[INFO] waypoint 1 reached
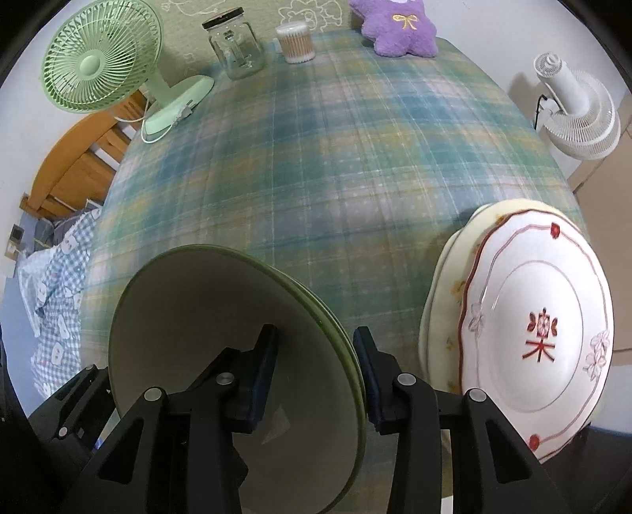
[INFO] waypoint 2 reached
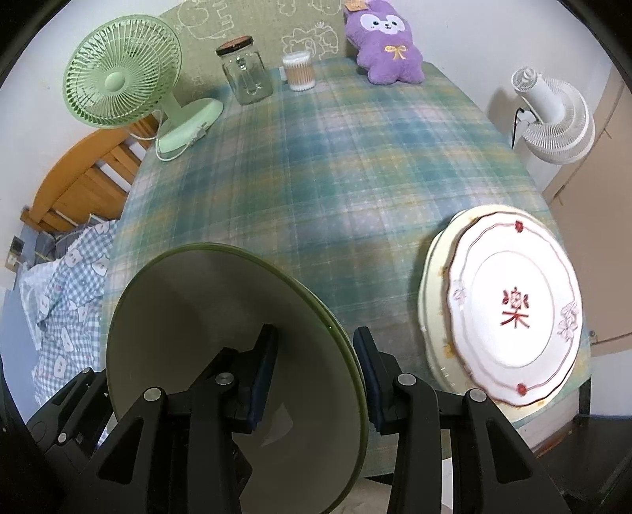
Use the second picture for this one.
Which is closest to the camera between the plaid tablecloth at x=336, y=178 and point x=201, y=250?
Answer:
point x=201, y=250
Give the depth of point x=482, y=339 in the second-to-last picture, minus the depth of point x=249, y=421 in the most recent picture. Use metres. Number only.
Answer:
0.050
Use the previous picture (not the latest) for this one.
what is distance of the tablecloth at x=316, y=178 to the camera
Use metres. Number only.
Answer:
0.221
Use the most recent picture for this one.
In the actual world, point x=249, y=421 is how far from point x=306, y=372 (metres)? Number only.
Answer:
0.051
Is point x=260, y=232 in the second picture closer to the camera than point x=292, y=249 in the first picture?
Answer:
no
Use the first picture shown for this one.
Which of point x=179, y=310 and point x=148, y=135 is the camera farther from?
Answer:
point x=148, y=135
